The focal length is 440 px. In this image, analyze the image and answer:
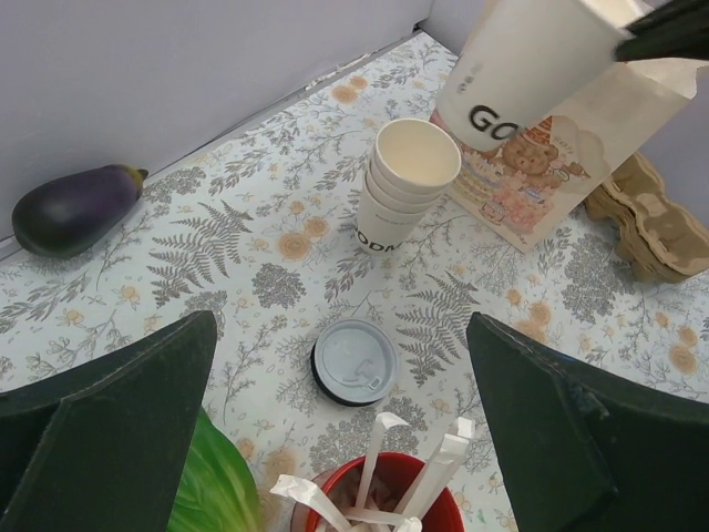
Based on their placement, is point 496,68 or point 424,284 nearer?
point 496,68

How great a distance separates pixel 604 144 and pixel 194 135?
1.595 ft

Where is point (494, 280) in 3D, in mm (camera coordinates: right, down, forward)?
(196, 14, 570)

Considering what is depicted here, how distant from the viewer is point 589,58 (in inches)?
9.39

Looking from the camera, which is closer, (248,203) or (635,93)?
(635,93)

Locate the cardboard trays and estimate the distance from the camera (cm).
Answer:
(654,222), 62.7 cm

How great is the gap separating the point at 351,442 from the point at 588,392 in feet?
1.303

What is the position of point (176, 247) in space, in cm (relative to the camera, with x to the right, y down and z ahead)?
(-19.8, -2.6, 50.9)

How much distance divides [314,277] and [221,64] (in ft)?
0.936

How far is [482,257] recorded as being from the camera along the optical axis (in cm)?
58.5

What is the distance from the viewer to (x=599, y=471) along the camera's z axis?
7.3 centimetres

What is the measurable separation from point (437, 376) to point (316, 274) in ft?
0.604

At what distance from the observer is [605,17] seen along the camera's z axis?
8.64 inches

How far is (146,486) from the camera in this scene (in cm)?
9.9

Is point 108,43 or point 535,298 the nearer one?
point 108,43

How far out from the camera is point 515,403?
0.358 feet

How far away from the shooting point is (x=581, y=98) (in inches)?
16.27

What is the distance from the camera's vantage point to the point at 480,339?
138 millimetres
